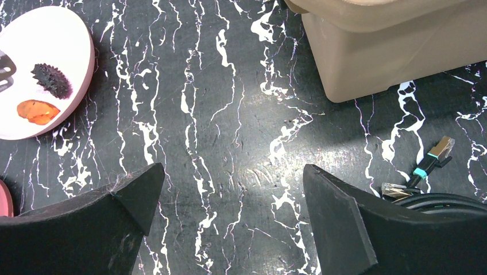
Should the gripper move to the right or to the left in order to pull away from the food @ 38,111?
right
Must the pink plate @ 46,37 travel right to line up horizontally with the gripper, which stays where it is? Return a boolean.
true
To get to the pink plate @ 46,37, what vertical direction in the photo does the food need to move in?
up
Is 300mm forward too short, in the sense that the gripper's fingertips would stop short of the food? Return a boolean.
false
